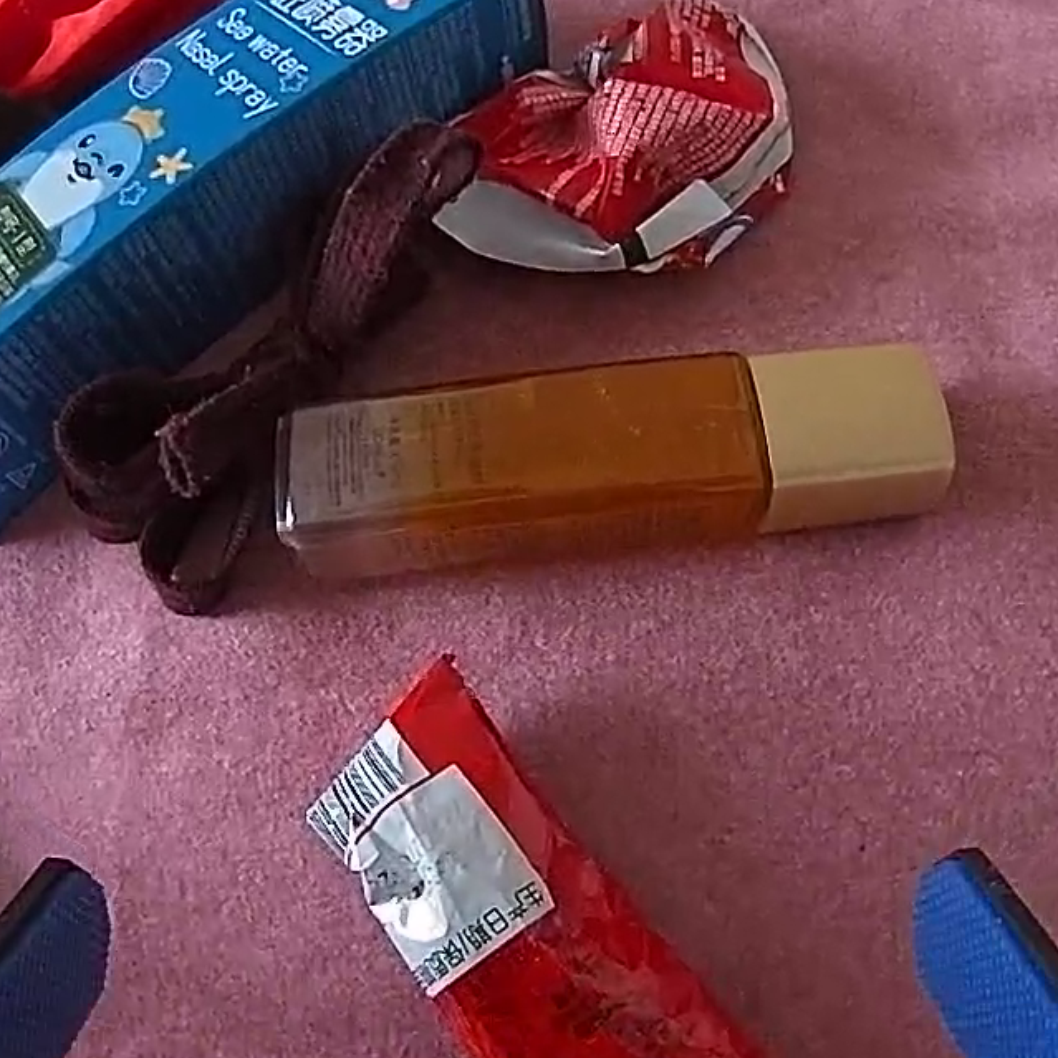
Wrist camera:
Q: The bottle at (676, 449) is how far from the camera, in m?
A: That's 0.171 metres.
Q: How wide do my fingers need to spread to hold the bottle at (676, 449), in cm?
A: Close to 3.2 centimetres.
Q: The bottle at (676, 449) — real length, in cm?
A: I'd say 12.0 centimetres.
